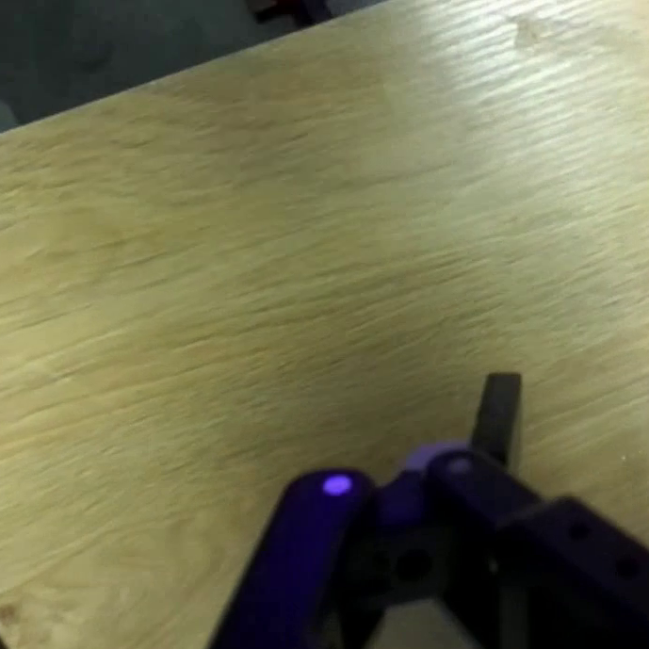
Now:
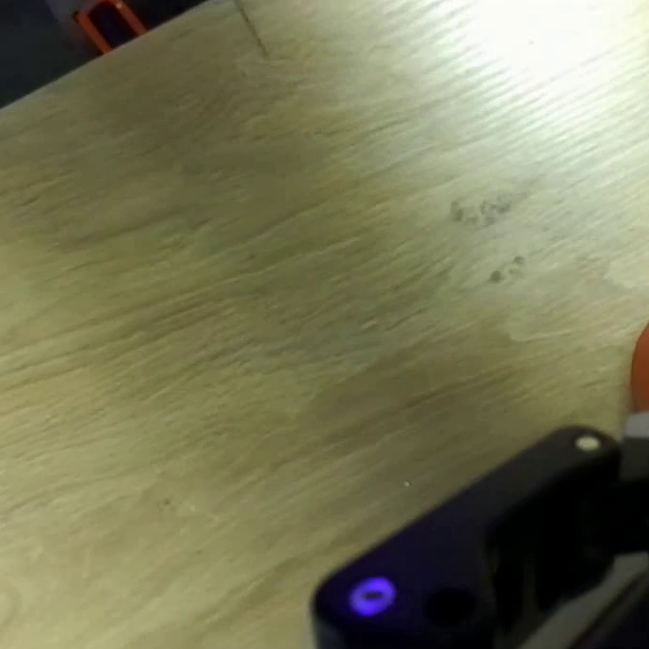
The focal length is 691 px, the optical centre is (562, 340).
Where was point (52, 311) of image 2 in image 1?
[304, 253]
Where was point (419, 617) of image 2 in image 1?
on the gripper
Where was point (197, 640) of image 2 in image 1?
hidden
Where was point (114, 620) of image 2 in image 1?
hidden
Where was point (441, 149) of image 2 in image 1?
out of view
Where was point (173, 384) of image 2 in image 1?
[415, 340]
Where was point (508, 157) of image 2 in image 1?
out of view
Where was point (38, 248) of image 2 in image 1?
[300, 186]
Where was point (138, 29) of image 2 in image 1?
out of view
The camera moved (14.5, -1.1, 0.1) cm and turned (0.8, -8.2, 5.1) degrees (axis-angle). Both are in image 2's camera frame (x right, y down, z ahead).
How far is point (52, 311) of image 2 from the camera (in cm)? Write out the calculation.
Same point in image 1: (304, 253)
Lens distortion: small
With the camera's turn undone = (304, 253) rotated by (-0.8, 8.2, -5.1) degrees = (406, 284)
Shift in x = 406 − 52 = 354 px
Pixels from centre = 406 − 562 = -156 px
Depth = (focal length × move right − pixels from centre × move ahead) / shift = (691 × 14.5 − (-156) × 0.1) / 354 = (10019.5 − (-15.6)) / 354 = 10035.1 / 354 = 28.3 cm
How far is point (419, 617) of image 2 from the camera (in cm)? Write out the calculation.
Same point in image 1: it moves with the camera, so can't triangulate
Depth by eye ≈ 8.4 cm
